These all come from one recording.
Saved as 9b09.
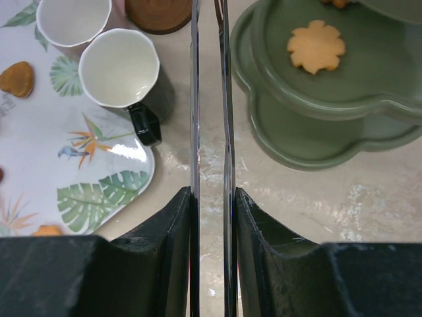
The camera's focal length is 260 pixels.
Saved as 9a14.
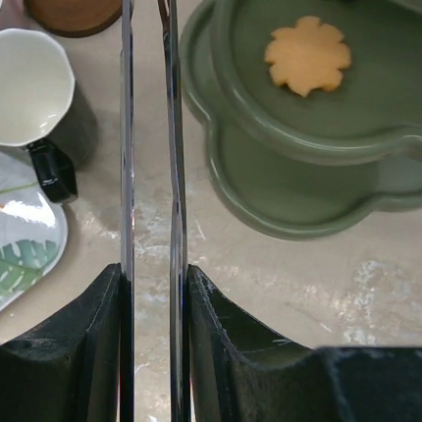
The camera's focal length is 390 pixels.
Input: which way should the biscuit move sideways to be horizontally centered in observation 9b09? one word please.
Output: left
